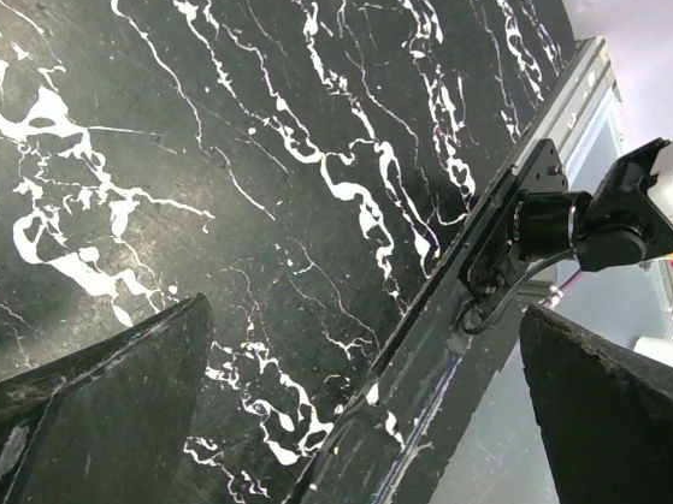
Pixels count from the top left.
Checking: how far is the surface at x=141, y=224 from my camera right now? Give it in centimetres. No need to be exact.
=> Approx. 26 cm.
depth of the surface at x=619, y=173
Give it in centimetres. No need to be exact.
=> Approx. 40 cm.
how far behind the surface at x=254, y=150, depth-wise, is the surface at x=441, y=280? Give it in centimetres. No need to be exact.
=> Approx. 12 cm.
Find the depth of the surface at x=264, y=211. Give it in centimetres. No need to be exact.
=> Approx. 30 cm.
